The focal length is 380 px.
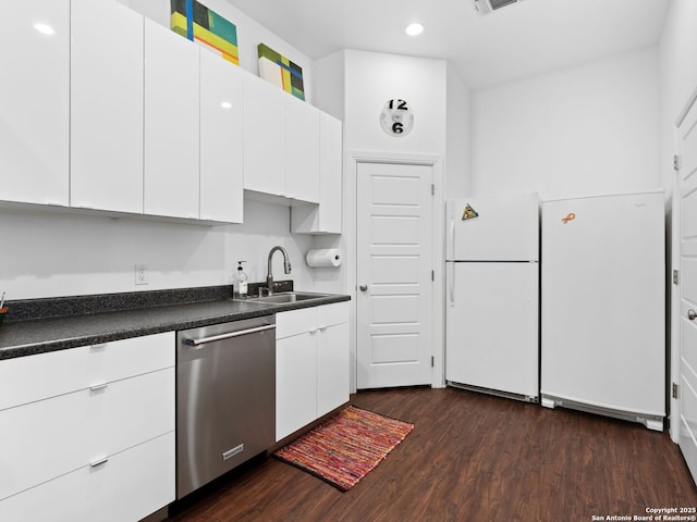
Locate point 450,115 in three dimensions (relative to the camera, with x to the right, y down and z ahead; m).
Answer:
(1.02, -1.45, 3.78)

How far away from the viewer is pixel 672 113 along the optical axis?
2.79 metres

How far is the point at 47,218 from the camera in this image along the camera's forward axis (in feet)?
5.95

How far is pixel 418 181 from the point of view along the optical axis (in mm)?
3488

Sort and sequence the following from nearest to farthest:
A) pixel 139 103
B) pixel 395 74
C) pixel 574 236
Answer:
pixel 139 103 < pixel 574 236 < pixel 395 74

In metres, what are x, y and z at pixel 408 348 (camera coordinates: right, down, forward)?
(0.55, 0.80, 3.48)

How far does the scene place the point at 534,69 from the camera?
3781mm

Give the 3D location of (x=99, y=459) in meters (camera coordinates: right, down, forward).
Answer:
(-0.95, 0.76, 1.44)

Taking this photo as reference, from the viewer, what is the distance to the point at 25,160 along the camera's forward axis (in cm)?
149

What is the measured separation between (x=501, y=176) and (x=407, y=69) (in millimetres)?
1549

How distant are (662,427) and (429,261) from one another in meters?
2.03

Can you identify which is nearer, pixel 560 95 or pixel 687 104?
pixel 687 104

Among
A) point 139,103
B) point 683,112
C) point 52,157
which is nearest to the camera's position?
point 52,157

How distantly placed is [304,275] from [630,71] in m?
3.49

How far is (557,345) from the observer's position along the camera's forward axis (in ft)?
9.84

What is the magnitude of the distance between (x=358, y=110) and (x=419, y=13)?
2.82 ft

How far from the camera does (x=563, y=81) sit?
376 cm

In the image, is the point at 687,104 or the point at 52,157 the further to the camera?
the point at 687,104

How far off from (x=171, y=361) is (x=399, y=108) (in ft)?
9.32

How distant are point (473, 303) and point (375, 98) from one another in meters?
2.04

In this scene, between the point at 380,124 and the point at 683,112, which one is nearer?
the point at 683,112

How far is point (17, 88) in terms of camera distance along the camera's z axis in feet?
4.79

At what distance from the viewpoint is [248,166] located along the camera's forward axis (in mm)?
2434
